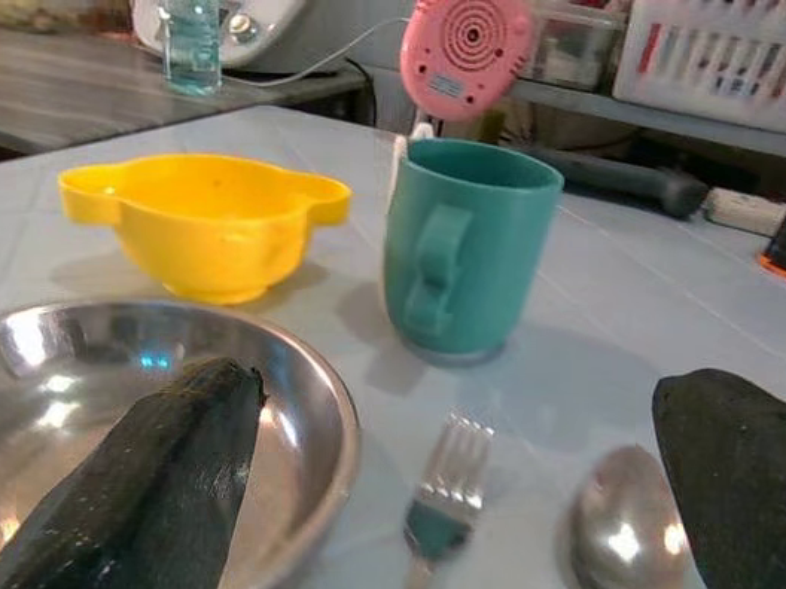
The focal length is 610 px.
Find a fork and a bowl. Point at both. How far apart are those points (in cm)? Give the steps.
Fork: at (445, 506), depth ≈ 22.3 cm
Bowl: at (216, 226), depth ≈ 27.5 cm
Offset across the image ≈ 15.2 cm
Depth offset = 27.5 − 22.3 = 5.2 cm
Total distance = √(offset across the image² + depth offset²) = √(15.2² + 5.2²) = 16.1 cm
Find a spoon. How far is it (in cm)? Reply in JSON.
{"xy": [627, 536], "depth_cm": 19.8}
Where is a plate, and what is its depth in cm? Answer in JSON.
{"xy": [26, 387], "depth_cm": 23.2}
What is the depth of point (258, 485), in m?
0.210
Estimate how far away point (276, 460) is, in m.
0.218
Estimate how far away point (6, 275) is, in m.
0.321
